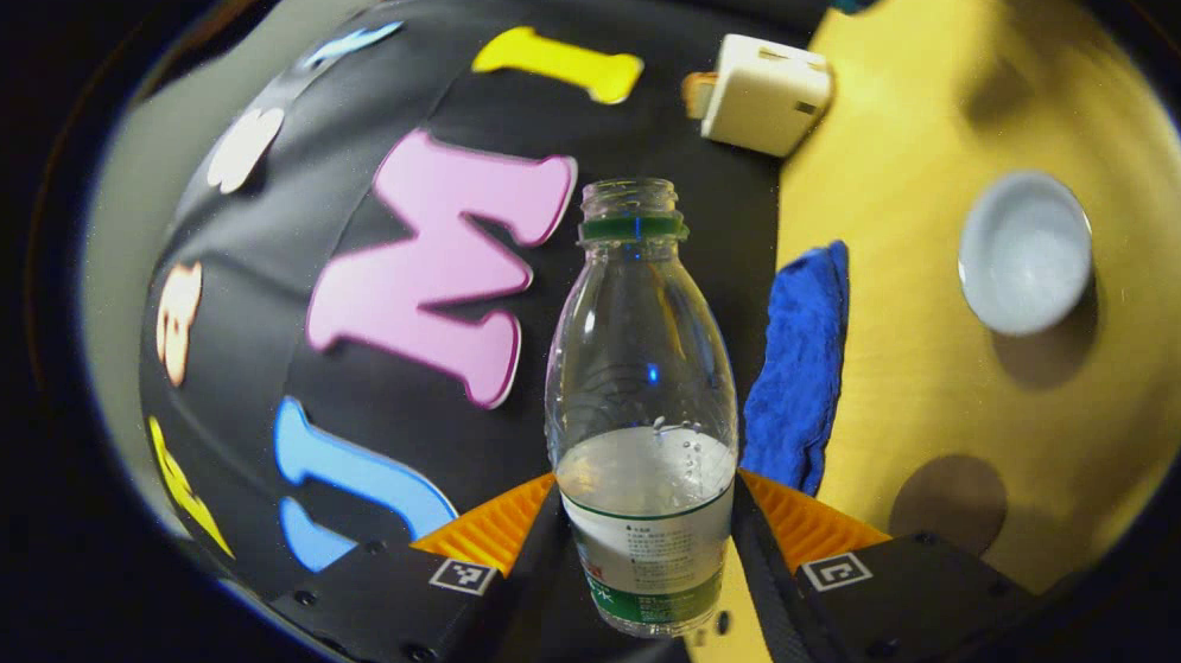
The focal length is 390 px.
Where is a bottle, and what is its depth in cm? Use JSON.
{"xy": [639, 369], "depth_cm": 9.0}
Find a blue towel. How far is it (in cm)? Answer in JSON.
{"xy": [792, 401], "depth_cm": 34.3}
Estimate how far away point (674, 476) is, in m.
0.088
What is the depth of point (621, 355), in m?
0.091
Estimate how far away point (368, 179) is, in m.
0.411
